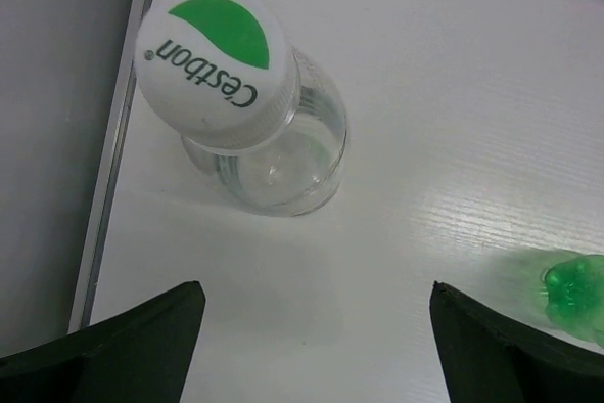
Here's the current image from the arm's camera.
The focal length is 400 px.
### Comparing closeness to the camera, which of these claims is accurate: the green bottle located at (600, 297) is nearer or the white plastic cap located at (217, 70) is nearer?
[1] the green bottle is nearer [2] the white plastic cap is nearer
[2]

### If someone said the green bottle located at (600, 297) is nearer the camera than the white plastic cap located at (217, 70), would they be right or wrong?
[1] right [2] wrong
[2]

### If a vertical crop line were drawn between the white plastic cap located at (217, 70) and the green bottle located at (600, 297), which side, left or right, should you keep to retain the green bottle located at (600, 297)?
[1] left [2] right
[2]

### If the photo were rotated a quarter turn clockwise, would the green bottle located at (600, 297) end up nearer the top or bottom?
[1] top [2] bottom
[2]

